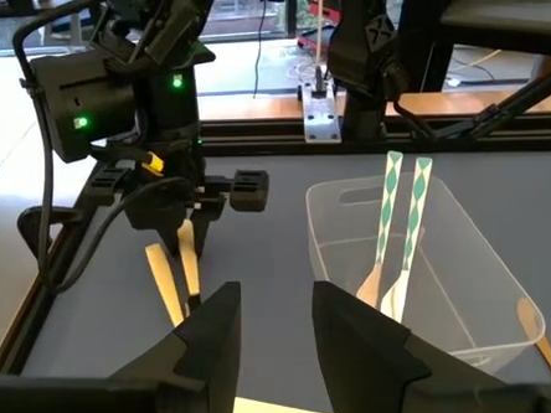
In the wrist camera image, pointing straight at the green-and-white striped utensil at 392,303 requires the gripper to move down.
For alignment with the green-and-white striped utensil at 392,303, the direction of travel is right.
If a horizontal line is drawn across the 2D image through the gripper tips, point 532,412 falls below it.
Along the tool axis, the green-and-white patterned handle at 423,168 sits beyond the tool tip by 11 inches.
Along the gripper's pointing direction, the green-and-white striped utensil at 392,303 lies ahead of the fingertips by 8 inches.
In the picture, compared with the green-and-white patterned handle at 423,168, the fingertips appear lower.
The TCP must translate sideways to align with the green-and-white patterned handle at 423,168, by 7 inches right.
